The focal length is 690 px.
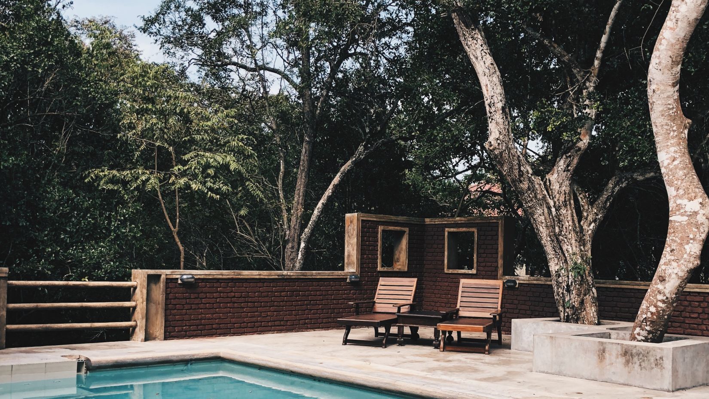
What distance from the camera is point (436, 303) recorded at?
42.2ft

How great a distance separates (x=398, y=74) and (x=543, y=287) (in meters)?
6.97

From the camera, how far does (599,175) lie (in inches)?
489

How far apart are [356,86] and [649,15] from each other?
850 cm

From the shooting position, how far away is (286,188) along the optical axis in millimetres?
19984

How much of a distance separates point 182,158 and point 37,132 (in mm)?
3552

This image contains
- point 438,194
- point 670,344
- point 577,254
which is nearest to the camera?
point 670,344

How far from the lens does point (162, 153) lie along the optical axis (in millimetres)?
15422

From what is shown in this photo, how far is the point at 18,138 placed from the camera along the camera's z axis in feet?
39.5

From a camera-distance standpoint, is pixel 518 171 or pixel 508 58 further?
pixel 508 58

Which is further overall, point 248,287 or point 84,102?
point 84,102

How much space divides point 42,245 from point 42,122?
90.1 inches

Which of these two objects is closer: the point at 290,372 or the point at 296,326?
the point at 290,372

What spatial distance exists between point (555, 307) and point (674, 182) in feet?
13.3

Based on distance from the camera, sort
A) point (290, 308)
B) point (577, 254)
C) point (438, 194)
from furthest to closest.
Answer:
point (438, 194), point (290, 308), point (577, 254)

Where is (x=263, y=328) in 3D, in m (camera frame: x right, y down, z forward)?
(-1.46, 2.06, 11.09)

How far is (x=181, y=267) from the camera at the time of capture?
1447 cm

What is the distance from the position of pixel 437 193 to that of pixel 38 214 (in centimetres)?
893

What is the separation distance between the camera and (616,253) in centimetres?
1390

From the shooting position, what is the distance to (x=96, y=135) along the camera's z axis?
1338 cm

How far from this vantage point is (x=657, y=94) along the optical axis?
768 centimetres

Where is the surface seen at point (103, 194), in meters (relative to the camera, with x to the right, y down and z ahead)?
(-4.80, -0.09, 13.27)

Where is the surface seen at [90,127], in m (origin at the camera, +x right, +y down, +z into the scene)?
(-5.01, -1.37, 13.18)
